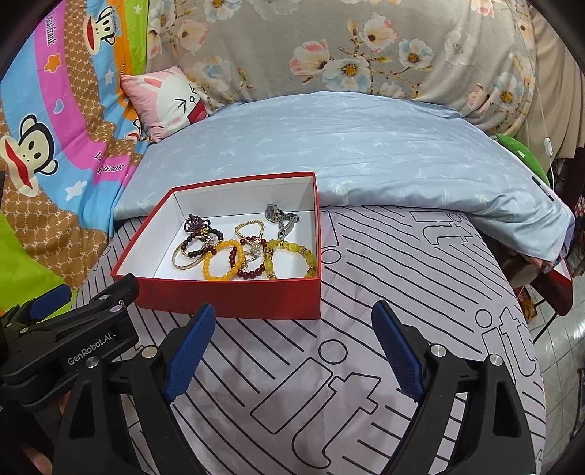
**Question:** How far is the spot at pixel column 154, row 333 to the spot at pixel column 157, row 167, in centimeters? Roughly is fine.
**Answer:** The distance is about 43 centimeters.

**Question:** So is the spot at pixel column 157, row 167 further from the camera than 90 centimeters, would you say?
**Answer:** No.

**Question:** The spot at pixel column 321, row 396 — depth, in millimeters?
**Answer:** Roughly 157 millimeters.

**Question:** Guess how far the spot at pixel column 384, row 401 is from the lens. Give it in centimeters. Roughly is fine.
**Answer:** About 14 centimeters.

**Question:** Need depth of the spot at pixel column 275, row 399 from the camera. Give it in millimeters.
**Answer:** Roughly 158 millimeters.

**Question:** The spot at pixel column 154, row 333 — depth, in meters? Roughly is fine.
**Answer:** Roughly 0.21 meters.

